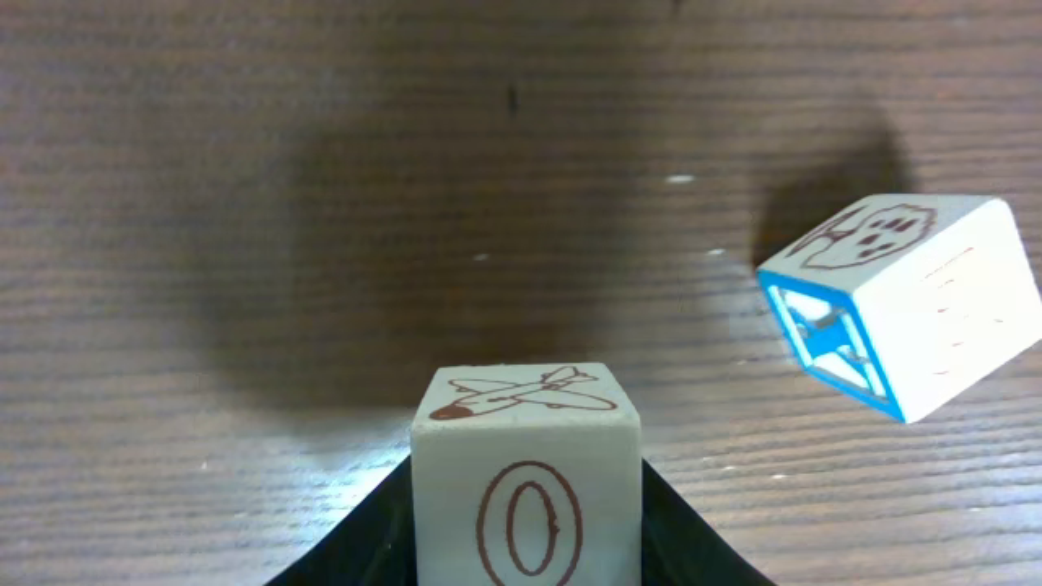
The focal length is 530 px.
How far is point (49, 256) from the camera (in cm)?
9.7
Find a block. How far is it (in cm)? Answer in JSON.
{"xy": [526, 430], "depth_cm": 7.1}
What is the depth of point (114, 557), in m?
0.11
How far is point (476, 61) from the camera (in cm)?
10.1
